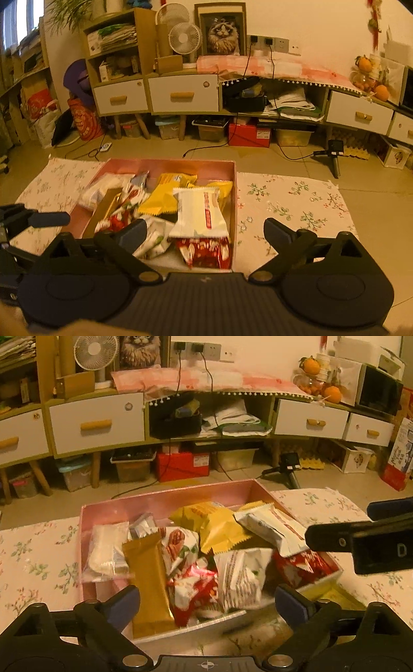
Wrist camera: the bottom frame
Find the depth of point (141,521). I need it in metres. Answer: 0.310 m
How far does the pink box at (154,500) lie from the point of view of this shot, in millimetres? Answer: 330 mm
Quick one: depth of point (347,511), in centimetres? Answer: 41.0 cm
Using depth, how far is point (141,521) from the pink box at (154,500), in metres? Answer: 0.036 m
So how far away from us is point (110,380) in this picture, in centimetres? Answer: 92.0 cm
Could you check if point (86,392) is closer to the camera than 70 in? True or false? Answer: True
